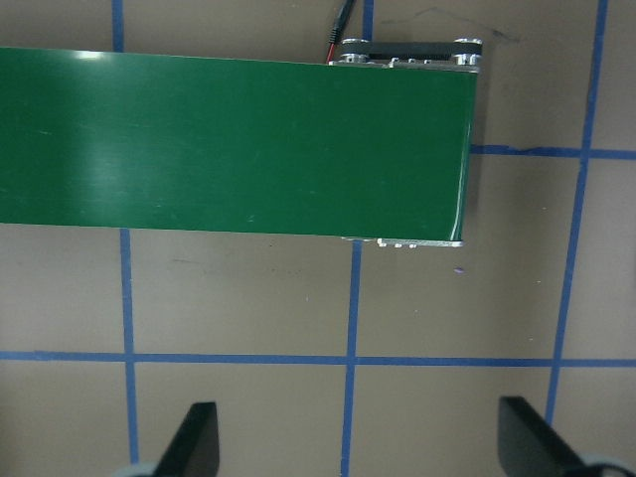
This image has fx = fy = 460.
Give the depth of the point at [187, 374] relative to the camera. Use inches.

Roughly 20.2 inches.

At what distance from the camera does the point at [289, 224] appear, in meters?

Somewhere near 0.413 meters.

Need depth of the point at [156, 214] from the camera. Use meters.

It's roughly 0.407 meters from the lens.

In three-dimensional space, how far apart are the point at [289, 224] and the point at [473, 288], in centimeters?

23.0 centimeters

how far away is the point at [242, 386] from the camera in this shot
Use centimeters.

Looks like 51.8 centimeters.

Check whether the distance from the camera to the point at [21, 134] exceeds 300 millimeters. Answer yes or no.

yes

